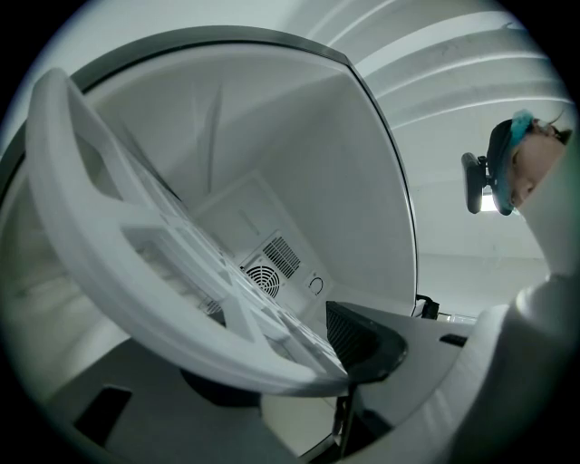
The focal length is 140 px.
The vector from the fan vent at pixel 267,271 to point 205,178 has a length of 18.9 cm.
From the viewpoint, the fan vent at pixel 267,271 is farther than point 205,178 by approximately 14.0 cm.
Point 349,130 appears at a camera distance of 9.9 cm.
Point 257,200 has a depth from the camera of 23.7 cm.
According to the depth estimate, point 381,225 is 14.7 cm from the camera.
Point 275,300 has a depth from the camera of 26.4 cm.
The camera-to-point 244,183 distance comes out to 22.0 cm.
